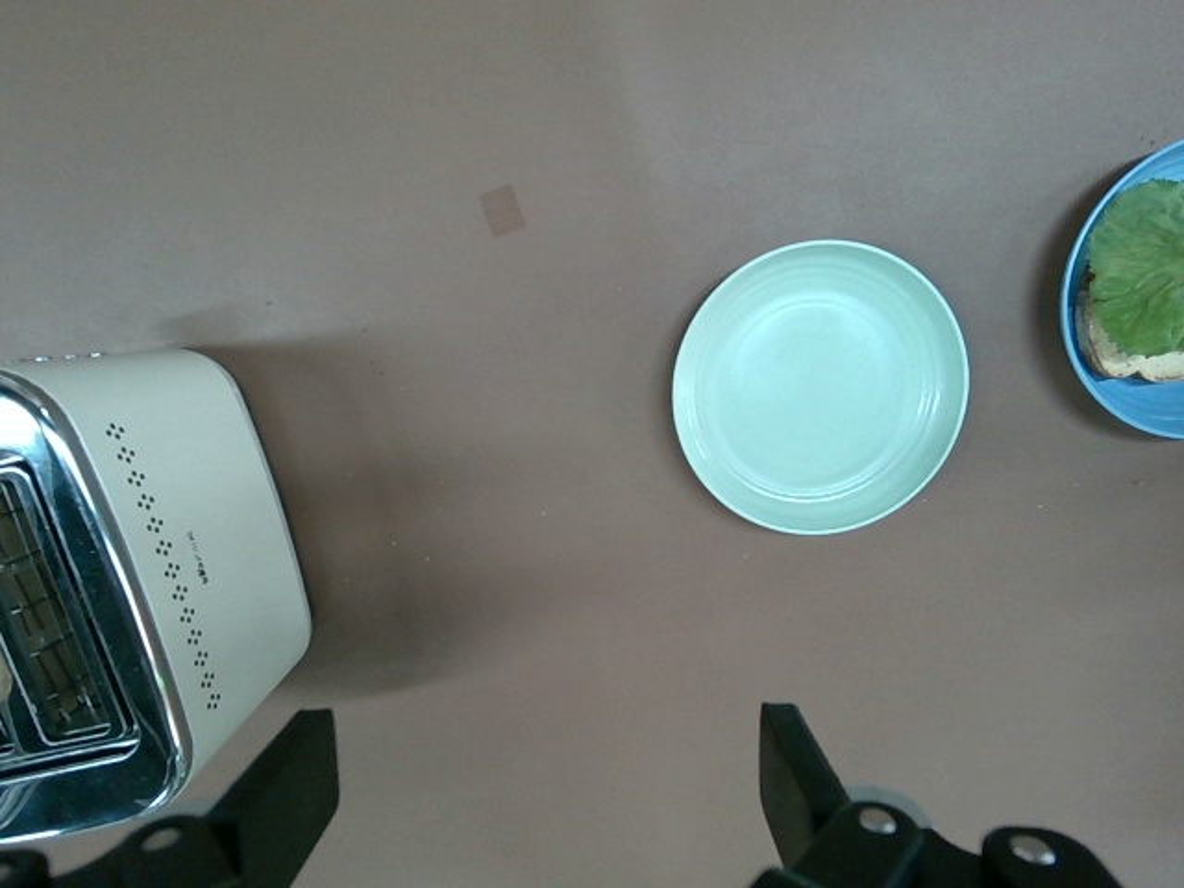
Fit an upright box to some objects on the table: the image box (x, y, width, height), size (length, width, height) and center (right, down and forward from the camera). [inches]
- light green plate: [673, 240, 296, 295], [7.7, 7.6, 0.6], [6.1, -1.4, 19.5] in

